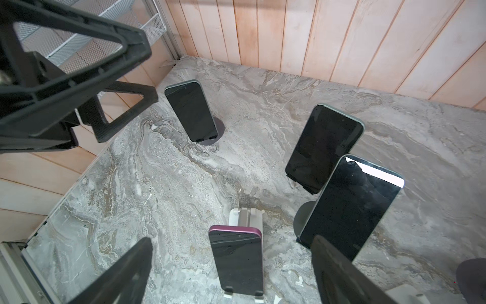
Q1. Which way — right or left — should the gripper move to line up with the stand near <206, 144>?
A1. left

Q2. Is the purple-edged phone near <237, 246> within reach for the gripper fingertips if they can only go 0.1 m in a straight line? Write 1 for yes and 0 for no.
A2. 0

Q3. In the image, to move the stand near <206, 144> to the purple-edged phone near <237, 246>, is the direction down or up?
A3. down

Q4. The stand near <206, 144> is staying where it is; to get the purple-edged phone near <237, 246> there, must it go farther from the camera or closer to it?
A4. farther

